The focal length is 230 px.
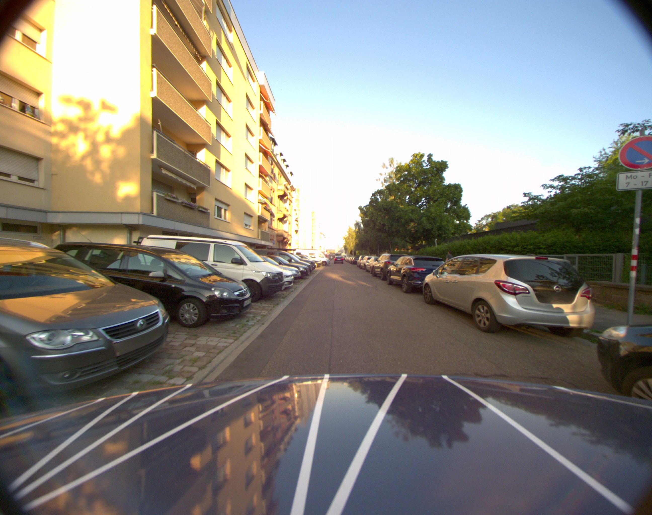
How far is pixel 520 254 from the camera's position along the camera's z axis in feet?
33.0

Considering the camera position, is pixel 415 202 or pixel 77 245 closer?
pixel 77 245

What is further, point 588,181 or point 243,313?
point 588,181

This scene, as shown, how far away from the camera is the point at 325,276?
57.1ft

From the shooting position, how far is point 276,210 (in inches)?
1277

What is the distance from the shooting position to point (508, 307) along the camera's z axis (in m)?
4.02

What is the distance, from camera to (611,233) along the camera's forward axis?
34.2ft

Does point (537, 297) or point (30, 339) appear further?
point (537, 297)

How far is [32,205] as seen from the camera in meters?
9.39

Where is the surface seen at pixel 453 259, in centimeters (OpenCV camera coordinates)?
(789, -6, 1434)

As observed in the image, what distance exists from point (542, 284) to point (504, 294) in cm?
57

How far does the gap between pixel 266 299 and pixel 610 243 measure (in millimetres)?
14239

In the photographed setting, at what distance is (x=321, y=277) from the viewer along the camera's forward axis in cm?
1688

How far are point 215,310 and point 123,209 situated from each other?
29.1ft

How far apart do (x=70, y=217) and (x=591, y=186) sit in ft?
73.4

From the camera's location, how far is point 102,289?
11.8 feet

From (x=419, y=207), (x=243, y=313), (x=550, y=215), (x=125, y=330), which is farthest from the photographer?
(x=419, y=207)

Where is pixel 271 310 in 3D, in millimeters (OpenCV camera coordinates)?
(-1737, 1566, 7099)

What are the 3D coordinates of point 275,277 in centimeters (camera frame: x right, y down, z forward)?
(-172, 58, 767)

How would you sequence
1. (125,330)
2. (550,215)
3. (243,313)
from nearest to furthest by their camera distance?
(125,330) → (243,313) → (550,215)

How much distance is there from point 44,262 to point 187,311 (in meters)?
2.08

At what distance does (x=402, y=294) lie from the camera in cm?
959

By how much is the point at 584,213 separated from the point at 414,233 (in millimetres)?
14650
